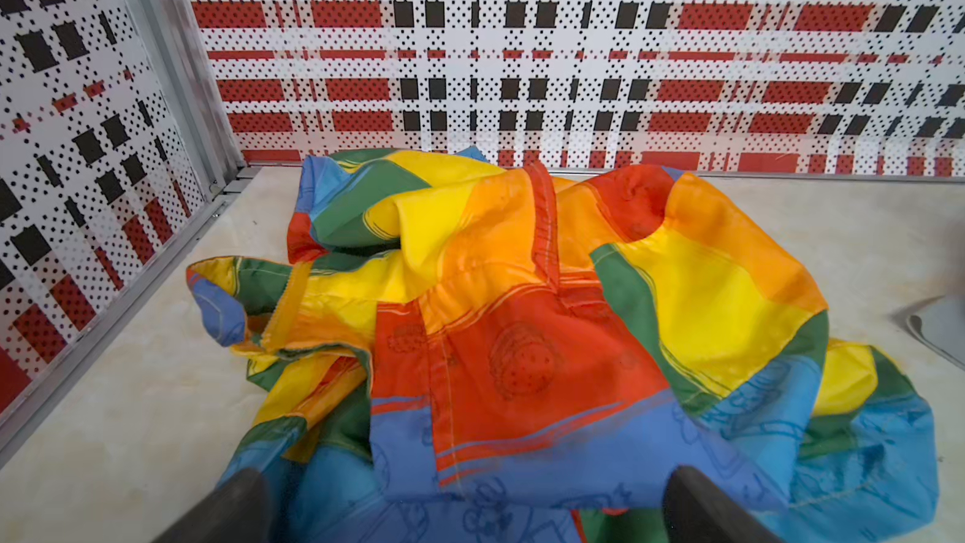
required lateral move for the cloth located at (511,340) ... Right.
